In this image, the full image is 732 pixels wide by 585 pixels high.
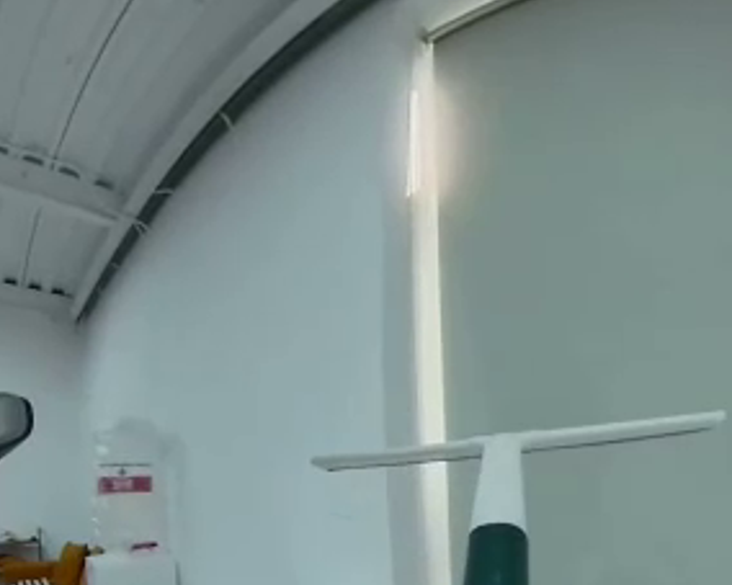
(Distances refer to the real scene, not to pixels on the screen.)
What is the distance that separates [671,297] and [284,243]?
3.256 feet

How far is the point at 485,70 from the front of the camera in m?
1.165

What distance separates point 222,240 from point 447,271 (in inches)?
37.23

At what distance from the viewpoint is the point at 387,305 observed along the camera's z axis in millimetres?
839

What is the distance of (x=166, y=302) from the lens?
186.6 cm

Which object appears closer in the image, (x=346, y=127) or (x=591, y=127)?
(x=591, y=127)

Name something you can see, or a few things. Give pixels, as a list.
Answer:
- blade (516, 447)

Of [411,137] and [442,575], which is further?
[411,137]

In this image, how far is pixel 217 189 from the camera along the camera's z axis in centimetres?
181.8

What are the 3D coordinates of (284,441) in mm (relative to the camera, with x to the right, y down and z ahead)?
(-206, 340, 916)

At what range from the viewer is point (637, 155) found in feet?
2.395

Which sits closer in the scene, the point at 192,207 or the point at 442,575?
the point at 442,575

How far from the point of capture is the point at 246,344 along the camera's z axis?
3.878ft

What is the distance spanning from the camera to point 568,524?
1.775ft

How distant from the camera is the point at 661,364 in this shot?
0.544 meters

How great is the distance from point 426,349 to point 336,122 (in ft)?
2.587

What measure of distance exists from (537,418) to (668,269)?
38.3 cm

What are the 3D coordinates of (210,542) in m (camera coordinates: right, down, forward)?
(-0.532, 0.713, 1.070)
